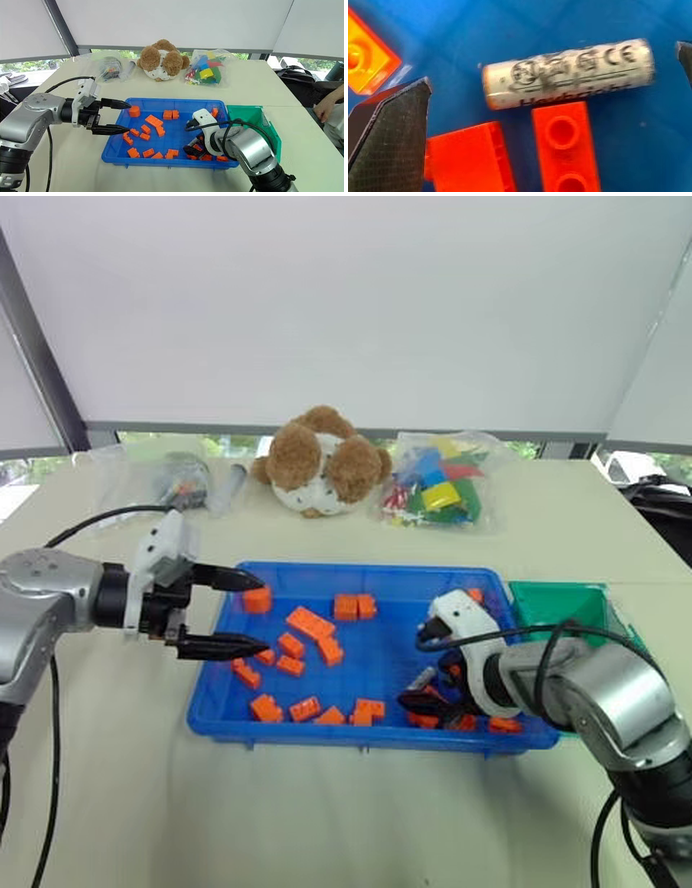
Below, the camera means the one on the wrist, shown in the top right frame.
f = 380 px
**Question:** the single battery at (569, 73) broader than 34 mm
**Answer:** no

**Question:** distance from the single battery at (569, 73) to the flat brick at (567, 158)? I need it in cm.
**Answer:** 2.5 cm

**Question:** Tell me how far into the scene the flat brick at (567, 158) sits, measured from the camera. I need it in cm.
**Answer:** 11.0 cm

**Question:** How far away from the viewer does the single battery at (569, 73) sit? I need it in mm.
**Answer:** 110 mm

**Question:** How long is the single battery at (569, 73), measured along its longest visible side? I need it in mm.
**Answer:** 51 mm

